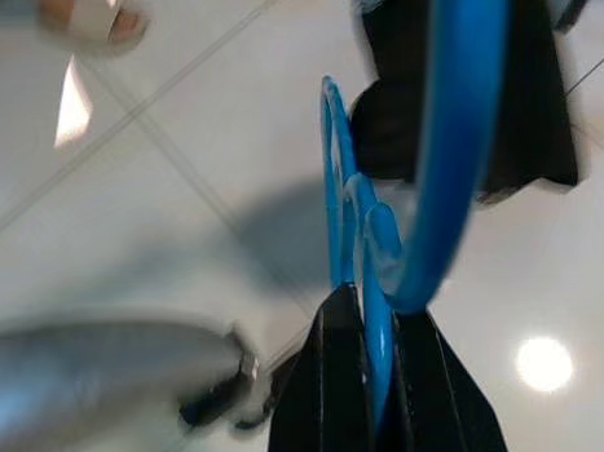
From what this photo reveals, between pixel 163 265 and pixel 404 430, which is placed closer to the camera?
pixel 404 430

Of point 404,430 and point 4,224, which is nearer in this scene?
point 404,430

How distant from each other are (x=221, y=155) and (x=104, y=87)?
10.74 inches

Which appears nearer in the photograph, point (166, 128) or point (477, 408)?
point (477, 408)

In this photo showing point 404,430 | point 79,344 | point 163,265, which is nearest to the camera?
point 404,430

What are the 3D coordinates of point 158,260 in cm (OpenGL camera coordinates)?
(-23.8, -5.7, -88.6)

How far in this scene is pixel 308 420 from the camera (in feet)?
0.229

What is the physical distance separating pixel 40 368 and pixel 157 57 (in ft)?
2.623

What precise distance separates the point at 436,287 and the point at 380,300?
0.061 ft

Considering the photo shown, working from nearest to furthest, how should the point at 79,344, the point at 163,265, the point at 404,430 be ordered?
the point at 404,430 → the point at 79,344 → the point at 163,265

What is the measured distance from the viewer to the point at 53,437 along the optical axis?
1.007 feet

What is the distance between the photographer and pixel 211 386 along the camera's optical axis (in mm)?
476

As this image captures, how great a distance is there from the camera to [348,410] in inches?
2.73

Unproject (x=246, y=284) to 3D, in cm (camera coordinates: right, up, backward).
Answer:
(-9.0, -9.5, -85.7)

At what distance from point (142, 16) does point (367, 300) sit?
1065 mm

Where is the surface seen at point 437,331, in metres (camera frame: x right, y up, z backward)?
(0.021, -0.016, -0.079)

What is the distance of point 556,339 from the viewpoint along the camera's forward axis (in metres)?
0.738

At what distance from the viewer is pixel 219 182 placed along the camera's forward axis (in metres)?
0.908

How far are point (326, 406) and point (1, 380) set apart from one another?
27.7 centimetres

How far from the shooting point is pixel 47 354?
31.5 centimetres

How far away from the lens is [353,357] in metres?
0.076

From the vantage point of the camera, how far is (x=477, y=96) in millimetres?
54
